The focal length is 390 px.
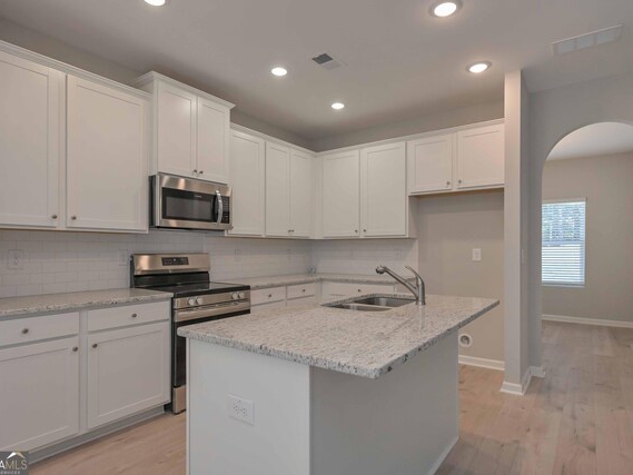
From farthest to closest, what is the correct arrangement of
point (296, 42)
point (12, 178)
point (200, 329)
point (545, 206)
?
point (545, 206) → point (296, 42) → point (12, 178) → point (200, 329)

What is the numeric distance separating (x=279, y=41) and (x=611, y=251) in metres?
6.04

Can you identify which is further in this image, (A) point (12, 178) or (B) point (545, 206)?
(B) point (545, 206)

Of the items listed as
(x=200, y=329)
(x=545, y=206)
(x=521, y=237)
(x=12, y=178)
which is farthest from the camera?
(x=545, y=206)

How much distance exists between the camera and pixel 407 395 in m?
1.86

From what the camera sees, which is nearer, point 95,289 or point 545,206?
point 95,289

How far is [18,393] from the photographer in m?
2.07

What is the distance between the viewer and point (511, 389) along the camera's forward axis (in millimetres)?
3262

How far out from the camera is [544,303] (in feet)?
21.9

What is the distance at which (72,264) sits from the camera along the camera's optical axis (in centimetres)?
278

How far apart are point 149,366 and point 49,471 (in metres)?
0.74

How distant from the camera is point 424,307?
2.07m

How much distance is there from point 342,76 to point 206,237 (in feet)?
6.28

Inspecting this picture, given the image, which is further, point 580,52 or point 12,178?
point 580,52

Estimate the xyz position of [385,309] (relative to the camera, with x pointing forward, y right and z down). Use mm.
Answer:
(2206, 386, 405)

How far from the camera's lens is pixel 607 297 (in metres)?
6.09

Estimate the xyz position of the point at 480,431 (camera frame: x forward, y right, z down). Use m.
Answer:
(2.61, 1.08, 1.28)

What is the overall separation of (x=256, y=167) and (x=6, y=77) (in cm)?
209

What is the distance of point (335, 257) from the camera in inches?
195

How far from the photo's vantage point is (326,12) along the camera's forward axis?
2387 mm

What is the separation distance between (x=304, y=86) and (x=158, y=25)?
1.34 meters

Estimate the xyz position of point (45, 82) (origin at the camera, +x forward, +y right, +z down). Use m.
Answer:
(2.38, -1.65, -0.94)

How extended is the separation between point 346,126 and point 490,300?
9.79ft
